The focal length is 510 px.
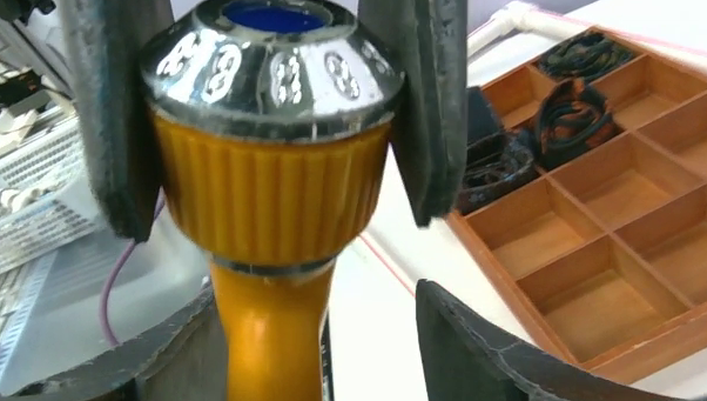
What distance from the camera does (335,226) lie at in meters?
0.09

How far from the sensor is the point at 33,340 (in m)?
0.67

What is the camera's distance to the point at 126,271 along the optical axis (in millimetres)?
697

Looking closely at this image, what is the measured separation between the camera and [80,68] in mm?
76

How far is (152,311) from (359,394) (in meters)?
0.32

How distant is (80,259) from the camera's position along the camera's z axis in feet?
2.52

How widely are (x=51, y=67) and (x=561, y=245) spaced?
71.8 centimetres

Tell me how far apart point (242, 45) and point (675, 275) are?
1.357ft

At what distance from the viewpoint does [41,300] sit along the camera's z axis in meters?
0.73

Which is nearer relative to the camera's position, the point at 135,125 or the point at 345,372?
the point at 135,125

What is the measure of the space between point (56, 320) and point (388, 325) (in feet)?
1.63

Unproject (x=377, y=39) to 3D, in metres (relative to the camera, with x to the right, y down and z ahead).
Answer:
(0.004, -0.028, 0.092)

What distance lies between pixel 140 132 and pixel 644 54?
22.27 inches

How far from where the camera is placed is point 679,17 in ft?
2.04

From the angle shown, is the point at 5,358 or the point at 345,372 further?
the point at 5,358

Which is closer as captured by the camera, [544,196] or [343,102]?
[343,102]

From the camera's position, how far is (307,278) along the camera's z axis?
3.96 inches

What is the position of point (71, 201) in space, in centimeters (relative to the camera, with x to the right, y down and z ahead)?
(-43.4, 0.2, 75.8)

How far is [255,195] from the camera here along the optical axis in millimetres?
84

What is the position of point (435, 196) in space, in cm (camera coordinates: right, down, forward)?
(1.4, 0.0, 8.8)

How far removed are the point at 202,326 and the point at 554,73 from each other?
1.727ft

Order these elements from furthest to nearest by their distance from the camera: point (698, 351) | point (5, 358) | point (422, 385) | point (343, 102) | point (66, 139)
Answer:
1. point (66, 139)
2. point (5, 358)
3. point (422, 385)
4. point (698, 351)
5. point (343, 102)

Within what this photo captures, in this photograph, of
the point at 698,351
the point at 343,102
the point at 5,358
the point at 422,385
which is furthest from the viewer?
the point at 5,358
